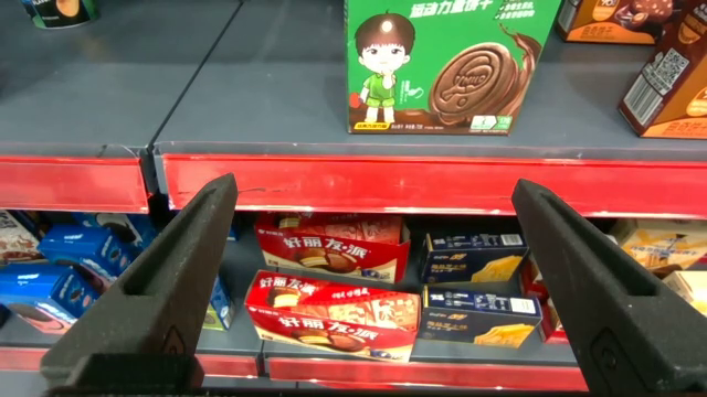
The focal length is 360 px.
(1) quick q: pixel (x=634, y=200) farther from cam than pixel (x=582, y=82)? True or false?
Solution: False.
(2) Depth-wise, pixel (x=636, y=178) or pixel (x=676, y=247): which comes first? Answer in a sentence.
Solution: The nearer one is pixel (x=636, y=178).
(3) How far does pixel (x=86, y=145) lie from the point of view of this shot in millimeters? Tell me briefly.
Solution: Close to 259 mm.
